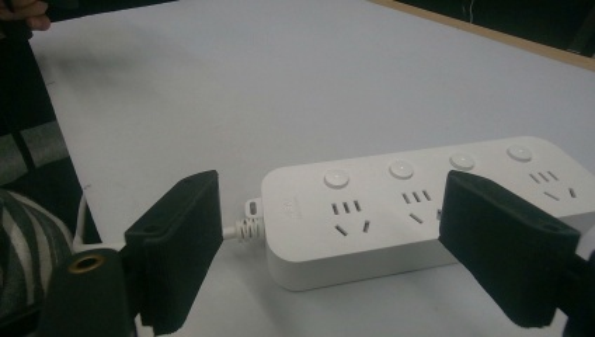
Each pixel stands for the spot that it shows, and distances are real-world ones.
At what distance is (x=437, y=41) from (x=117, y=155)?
0.423 metres

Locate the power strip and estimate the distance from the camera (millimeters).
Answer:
[421, 204], 172 millimeters

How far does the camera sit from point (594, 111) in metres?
0.299

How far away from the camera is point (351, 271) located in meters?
0.161

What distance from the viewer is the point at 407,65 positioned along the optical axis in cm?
36.9

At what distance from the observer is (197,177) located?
0.299 ft

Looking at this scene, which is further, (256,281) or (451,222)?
(256,281)

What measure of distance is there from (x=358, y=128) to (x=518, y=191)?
5.22 inches

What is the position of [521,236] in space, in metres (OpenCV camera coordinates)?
(0.051, 0.015, 0.068)

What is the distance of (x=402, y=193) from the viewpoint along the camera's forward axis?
6.99 inches

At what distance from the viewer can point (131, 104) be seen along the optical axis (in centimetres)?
30.1

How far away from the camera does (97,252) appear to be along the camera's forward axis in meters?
0.063

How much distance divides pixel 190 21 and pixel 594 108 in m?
0.522

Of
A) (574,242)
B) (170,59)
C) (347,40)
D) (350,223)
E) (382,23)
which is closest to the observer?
(574,242)

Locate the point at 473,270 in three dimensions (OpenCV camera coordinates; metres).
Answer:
(0.049, 0.028, 0.083)

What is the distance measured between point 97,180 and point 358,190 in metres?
0.191

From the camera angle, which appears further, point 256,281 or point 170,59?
point 170,59

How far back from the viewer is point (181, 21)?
47.4 cm
